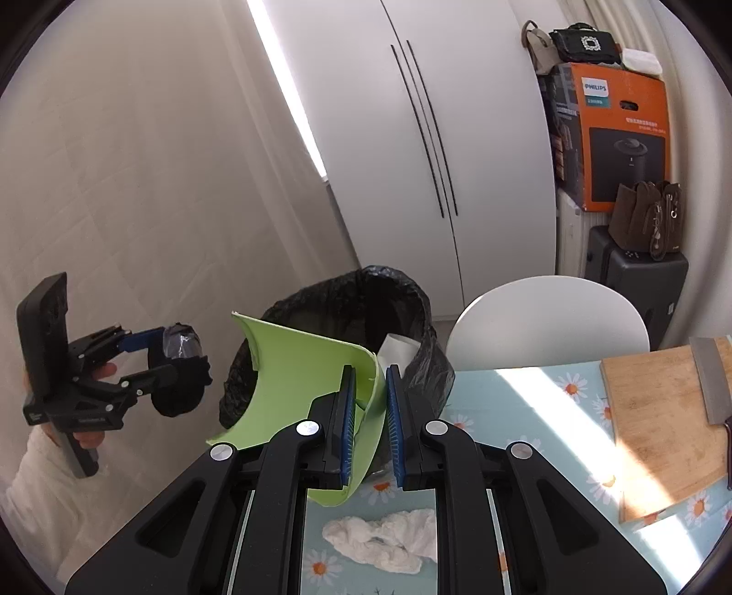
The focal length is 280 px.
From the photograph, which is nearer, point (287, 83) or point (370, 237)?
point (287, 83)

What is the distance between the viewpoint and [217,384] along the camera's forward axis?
0.63m

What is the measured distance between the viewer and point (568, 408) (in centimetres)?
29.5

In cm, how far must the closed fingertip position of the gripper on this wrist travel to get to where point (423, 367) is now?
11.4

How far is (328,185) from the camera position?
1234 mm

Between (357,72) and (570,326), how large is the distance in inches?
44.33

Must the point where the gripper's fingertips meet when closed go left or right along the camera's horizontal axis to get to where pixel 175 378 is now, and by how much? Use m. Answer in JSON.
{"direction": "left", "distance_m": 0.155}

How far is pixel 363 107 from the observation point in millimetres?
940

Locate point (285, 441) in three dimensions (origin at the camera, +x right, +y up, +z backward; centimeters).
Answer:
(-2.2, -3.7, -6.9)

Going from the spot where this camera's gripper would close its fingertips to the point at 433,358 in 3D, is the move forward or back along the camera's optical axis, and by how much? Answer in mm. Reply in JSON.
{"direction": "forward", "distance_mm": 117}

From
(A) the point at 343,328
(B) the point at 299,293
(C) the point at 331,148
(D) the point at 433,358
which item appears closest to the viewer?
(D) the point at 433,358

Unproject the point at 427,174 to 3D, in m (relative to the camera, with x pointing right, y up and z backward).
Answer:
(0.260, 0.542, -1.065)

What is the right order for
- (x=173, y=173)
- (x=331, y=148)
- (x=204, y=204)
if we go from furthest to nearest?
(x=331, y=148)
(x=204, y=204)
(x=173, y=173)

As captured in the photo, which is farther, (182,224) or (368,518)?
(182,224)

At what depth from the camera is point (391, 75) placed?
81.9cm

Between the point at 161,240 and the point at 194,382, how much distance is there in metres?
0.48

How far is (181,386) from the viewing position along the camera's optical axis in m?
0.19

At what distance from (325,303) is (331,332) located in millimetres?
51

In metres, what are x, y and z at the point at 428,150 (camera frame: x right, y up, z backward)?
(0.256, 0.620, -0.997)

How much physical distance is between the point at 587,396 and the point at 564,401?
0.04 meters

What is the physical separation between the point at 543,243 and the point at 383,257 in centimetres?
79.5

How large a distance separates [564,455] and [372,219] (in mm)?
1204

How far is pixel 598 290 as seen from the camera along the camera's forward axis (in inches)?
13.77

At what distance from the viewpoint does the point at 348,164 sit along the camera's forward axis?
113.0 cm

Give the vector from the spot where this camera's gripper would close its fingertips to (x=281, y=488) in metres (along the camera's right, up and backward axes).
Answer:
(-0.020, -0.005, 0.078)

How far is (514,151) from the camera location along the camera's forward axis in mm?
884

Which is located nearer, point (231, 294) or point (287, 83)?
point (231, 294)
